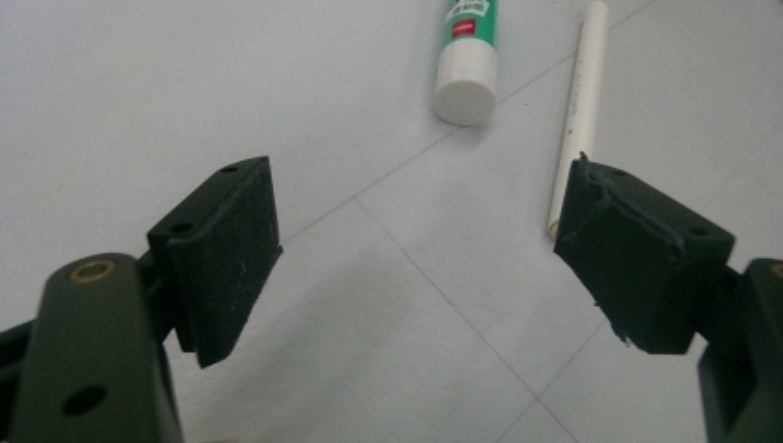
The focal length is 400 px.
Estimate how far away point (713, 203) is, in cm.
16.5
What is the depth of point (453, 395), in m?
0.12
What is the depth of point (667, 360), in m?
0.13
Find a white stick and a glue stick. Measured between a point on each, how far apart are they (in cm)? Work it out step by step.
White stick: pixel (588, 69), depth ≈ 18.6 cm
Glue stick: pixel (466, 85), depth ≈ 15.7 cm
Difference across the image ≈ 6.5 cm
Depth difference = 18.6 - 15.7 = 2.9 cm
Straight-line distance = √(difference across the image² + depth difference²) = √(6.5² + 2.9²) = 7.1 cm
